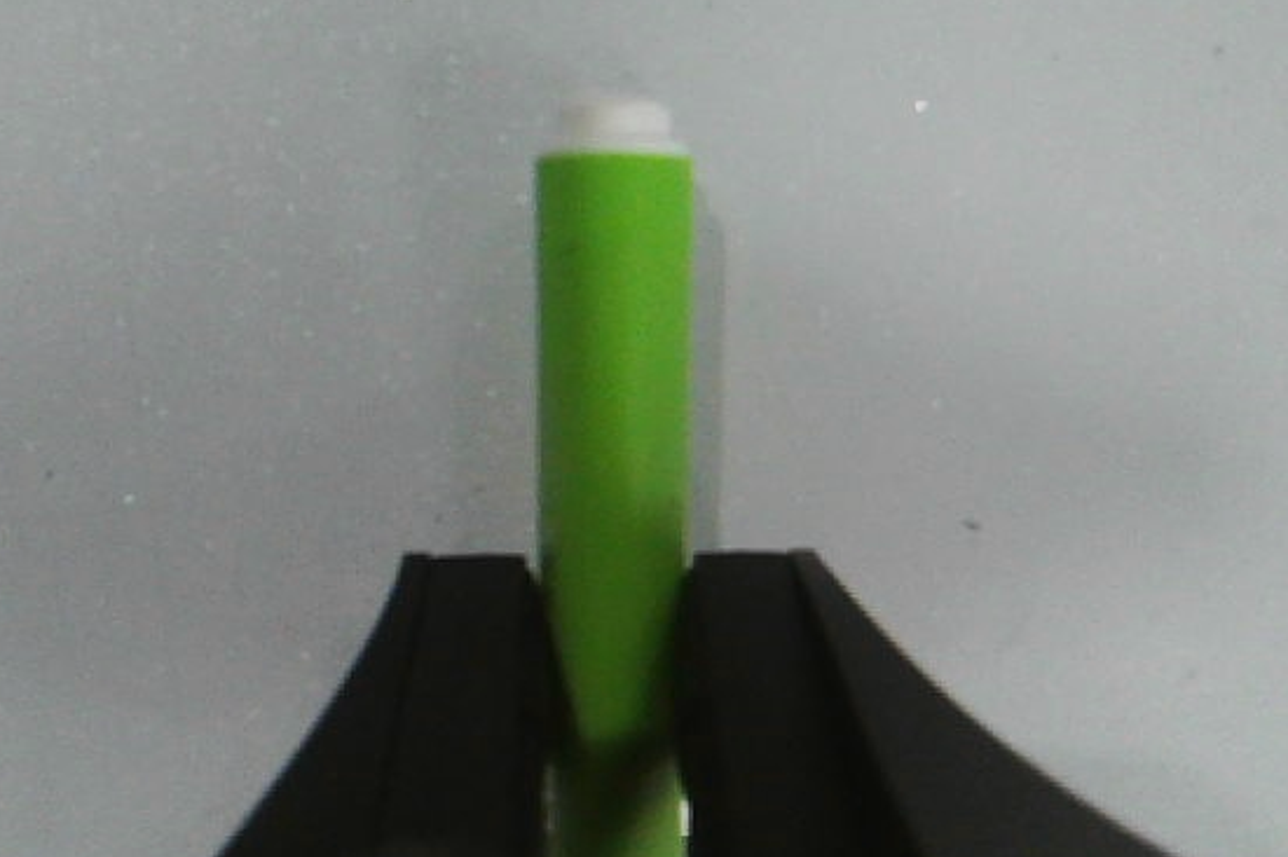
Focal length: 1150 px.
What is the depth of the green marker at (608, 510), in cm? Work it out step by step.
Real span ≈ 1.3 cm
Opposite edges: (542, 510), (684, 510)
Span in pixels = 684 - 542 = 142 px
Distance from the camera = focal length × real span / span in pixels = 1150 × 1.3 / 142 = 10.5 cm
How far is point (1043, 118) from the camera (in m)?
0.122
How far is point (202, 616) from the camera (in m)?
0.128
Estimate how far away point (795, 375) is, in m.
0.124
